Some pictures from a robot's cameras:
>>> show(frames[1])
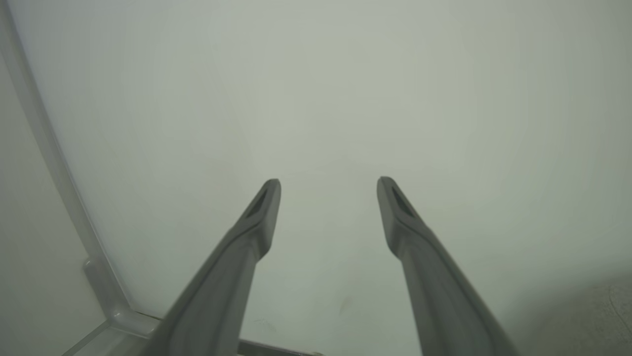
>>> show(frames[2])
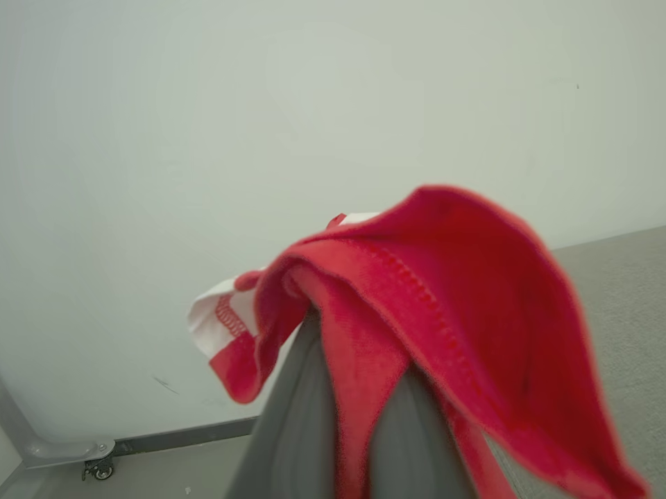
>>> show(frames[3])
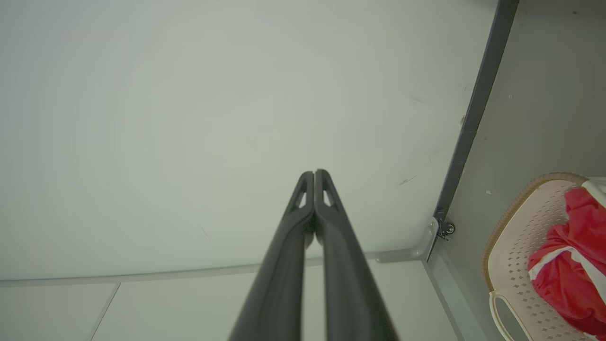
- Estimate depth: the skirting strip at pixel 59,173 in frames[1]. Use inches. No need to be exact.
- 20 inches
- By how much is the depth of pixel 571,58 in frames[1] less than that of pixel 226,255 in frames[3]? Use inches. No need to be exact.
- 26 inches
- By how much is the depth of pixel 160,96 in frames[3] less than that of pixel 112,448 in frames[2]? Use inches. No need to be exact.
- 9 inches
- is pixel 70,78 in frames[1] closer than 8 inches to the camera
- no
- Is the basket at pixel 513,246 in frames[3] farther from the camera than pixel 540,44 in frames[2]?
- no
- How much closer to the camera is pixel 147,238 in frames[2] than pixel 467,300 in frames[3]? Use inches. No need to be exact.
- 5 inches
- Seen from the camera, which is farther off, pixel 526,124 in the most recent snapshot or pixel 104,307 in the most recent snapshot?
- pixel 104,307 in the most recent snapshot
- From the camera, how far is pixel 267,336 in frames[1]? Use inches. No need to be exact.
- 20 inches
